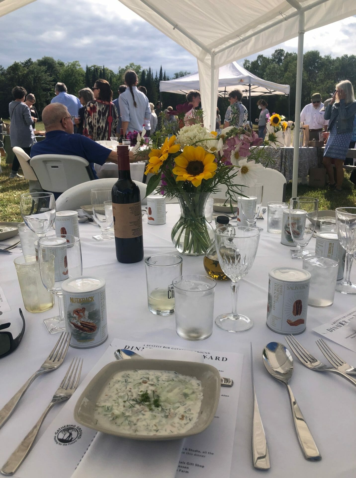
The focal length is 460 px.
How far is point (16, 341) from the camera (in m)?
0.76
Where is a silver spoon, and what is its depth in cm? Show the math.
Location: (133, 355)
Edge pixels: (114, 351), (233, 384)
Apparent span = sqrt((233 - 114)^2 + (384 - 351)^2) = 123 px
Actual span ≈ 19.0 cm
Distance from the camera = focal length * actual span / apparent span = 460 * 19.0 / 123 = 71.1 cm
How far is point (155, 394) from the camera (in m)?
0.62
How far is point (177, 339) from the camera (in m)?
0.79
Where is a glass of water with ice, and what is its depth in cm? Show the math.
Location: (194, 306)
Edge pixels: (194, 274), (195, 340)
Apparent span = sqrt((195 - 194)^2 + (340 - 274)^2) = 66 px
Actual span ≈ 11.0 cm
Distance from the camera = focal length * actual span / apparent span = 460 * 11.0 / 66 = 76.7 cm
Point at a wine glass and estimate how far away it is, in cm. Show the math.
Location: (235, 268)
Edge pixels: (233, 330), (237, 225)
Apparent span = sqrt((237 - 233)^2 + (330 - 225)^2) = 105 px
Actual span ≈ 18.6 cm
Distance from the camera = focal length * actual span / apparent span = 460 * 18.6 / 105 = 81.5 cm
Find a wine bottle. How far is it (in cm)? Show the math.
Location: (126, 212)
Edge pixels: (121, 145), (130, 262)
Apparent span = sqrt((130 - 121)^2 + (262 - 145)^2) = 117 px
Actual span ≈ 26.8 cm
Distance from the camera = focal length * actual span / apparent span = 460 * 26.8 / 117 = 105.4 cm
